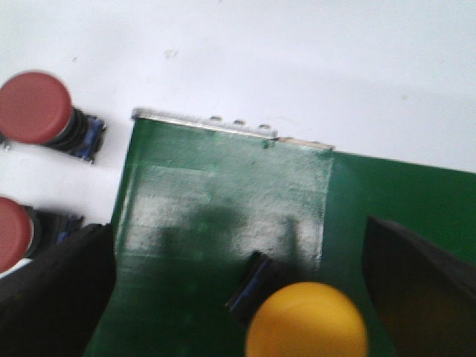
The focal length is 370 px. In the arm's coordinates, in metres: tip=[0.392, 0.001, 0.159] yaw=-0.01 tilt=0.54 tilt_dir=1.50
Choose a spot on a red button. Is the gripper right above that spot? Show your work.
Red button: at (35, 100)
Where the gripper would land: (227, 253)
Offset right in the image ≈ -0.102 m
Offset up in the image ≈ 0.075 m
Image right, in the arm's axes = (cos(yaw), sin(yaw)) = (cos(-0.01), sin(-0.01)) = (1.000, -0.010)
Image up, in the arm's axes = (-sin(yaw), cos(yaw)) = (0.010, 1.000)
Move = offset right × image right + offset up × image up = -0.102 × (1.000, -0.010) + 0.075 × (0.010, 1.000) = (-0.101, 0.076) m
New position = tip + move = (0.392, 0.001) + (-0.101, 0.076) = (0.291, 0.077) m
Length of the move = √((-0.101)² + 0.076²) = 0.126 m
Lined up (within 0.02 m)? 0.126 ≥ 0.02, so no
